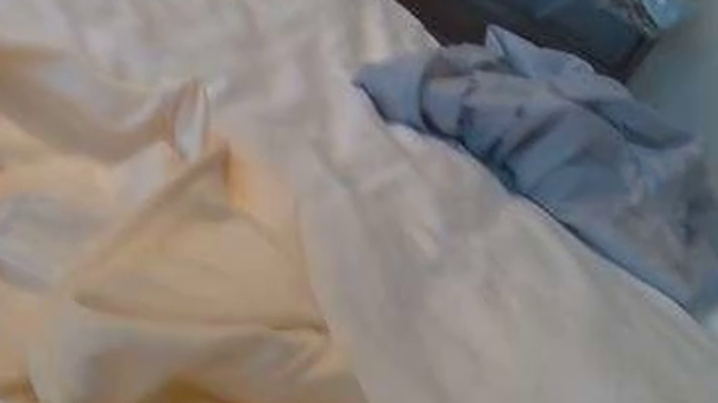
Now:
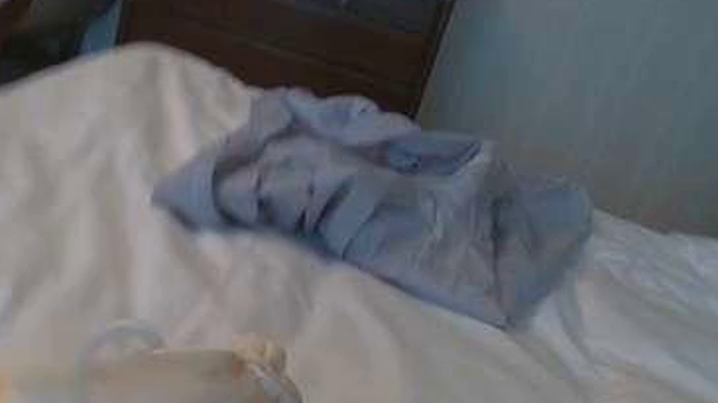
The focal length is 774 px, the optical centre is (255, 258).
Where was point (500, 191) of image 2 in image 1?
[695, 195]
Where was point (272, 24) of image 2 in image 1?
[459, 19]
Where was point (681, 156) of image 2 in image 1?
out of view
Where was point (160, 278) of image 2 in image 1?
[358, 135]
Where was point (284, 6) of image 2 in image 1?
[476, 4]
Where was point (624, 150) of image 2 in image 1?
out of view
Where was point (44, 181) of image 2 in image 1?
[254, 32]
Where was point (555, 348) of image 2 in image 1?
out of view
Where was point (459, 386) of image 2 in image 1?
[642, 329]
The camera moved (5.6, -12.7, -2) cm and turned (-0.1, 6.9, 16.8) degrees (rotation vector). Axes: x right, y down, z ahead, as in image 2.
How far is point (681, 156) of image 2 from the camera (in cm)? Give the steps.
Match in image 1: out of view, so can't triangulate
Depth by eye ≈ 301.3 cm
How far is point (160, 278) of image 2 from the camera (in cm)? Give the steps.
Match in image 1: (358, 135)
Lens distortion: small
Corrected for the turn = (358, 135) rotated by (0.1, -6.9, -16.8) degrees = (226, 123)
Disparity in y = 123 − 278 = -155 px
Pixels from centre = 123 − 258 = -135 px
Depth = (focal length × move down − pixels from centre × move ahead) ÷ disparity = (774 × (-12.7) − (-135) × (-2)) ÷ (-155) = (-9829.8 − 270) ÷ (-155) = -10099.8 ÷ (-155) = 65.2 cm
